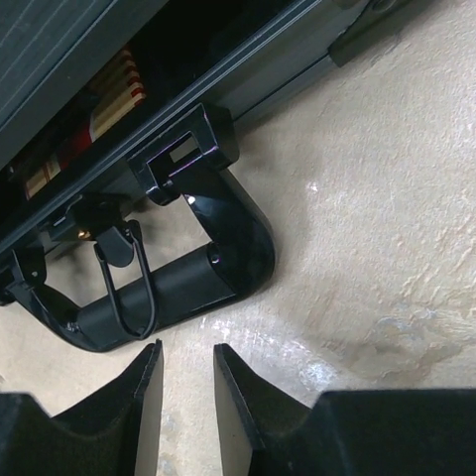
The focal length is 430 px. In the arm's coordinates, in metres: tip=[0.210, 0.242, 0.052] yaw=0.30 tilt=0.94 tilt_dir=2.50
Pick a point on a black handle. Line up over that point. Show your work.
Black handle: at (217, 275)
Where the gripper would land: (253, 327)
Offset right in the picture ≈ -0.002 m
Offset up in the picture ≈ 0.023 m
Picture right, in the arm's axes = (cos(yaw), sin(yaw)) = (cos(0.30), sin(0.30)) = (0.955, 0.296)
Picture up, in the arm's axes = (-sin(yaw), cos(yaw)) = (-0.296, 0.955)
Move = offset right * picture right + offset up * picture up = -0.002 * (0.955, 0.296) + 0.023 * (-0.296, 0.955) = (-0.009, 0.021) m
Goal = tip + move = (0.210, 0.242) + (-0.009, 0.021) = (0.201, 0.263) m
Distance to move = sqrt((-0.009)^2 + 0.021^2) = 0.023 m
Lined up already (within 0.02 m)? 0.023 >= 0.02, so no
